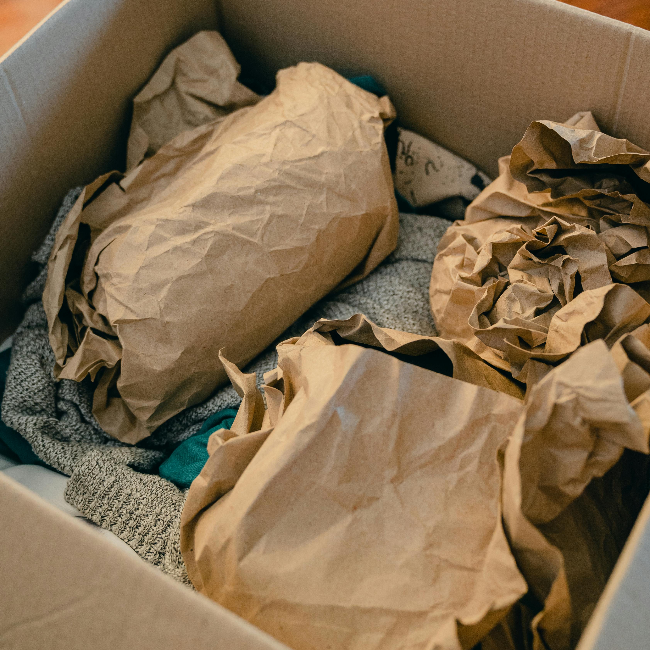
Is the wad of brown kraft paper @ (218, 239) more than 21 centimeters in width?
[a] No
[b] Yes
[a] No
What's the z-distance of the wad of brown kraft paper @ (218, 239) from the camera?
[a] 78.8 centimeters
[b] 287.2 centimeters
[c] 150.5 centimeters
[d] 41.3 centimeters
[a] 78.8 centimeters
